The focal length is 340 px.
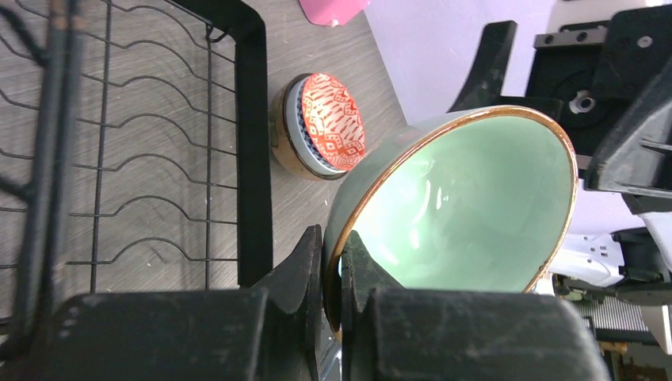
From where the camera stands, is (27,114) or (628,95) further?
(27,114)

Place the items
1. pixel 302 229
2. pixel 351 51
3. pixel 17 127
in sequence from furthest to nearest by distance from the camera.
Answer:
pixel 351 51
pixel 302 229
pixel 17 127

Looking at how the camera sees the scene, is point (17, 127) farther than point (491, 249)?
Yes

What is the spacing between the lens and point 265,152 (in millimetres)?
333

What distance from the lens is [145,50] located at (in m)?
0.312

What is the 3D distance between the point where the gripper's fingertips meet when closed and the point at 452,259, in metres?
0.070

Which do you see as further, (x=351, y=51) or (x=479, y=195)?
(x=351, y=51)

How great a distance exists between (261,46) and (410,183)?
10.56 inches

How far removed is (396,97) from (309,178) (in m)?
0.420

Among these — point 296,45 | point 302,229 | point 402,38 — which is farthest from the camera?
point 402,38

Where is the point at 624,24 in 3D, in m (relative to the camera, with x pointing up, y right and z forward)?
(0.098, 0.169, 0.199)

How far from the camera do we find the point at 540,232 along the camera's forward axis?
16.4 cm

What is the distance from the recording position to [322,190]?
490mm

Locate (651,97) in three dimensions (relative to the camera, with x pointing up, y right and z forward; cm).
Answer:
(4.4, 14.7, 15.7)

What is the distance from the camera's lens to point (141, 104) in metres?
0.300

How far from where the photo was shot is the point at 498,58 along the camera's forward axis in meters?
0.239

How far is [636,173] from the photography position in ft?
0.531

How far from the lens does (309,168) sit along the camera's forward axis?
0.382 m

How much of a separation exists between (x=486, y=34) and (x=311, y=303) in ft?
0.842

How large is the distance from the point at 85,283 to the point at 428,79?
2.215 feet

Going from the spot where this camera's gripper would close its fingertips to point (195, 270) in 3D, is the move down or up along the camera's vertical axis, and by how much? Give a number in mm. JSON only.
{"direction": "down", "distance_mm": 55}

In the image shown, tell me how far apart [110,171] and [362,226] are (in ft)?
0.737

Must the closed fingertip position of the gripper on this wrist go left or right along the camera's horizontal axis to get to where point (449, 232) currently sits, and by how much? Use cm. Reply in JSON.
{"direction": "right", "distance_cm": 6.1}

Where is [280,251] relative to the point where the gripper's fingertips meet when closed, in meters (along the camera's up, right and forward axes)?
(-0.053, -0.063, 0.260)

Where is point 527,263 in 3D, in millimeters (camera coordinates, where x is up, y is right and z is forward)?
(-36, 94, 167)

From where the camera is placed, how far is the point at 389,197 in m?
0.155

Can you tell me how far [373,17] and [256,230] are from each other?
1.857 ft
